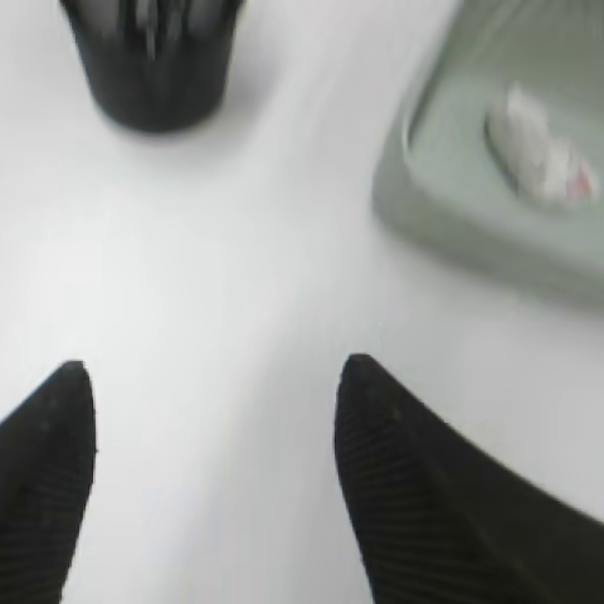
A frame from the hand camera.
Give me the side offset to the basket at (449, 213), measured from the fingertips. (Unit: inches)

right: 3.9in

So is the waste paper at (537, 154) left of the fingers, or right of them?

right

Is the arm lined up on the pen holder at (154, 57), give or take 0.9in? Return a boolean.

false

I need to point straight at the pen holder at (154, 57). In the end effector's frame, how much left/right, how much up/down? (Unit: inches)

left: 1.0in / up: 2.0in

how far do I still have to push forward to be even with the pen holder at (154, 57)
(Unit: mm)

183mm

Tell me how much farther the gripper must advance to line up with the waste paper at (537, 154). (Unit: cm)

21.7cm

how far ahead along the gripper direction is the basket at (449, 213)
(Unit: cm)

14.4cm

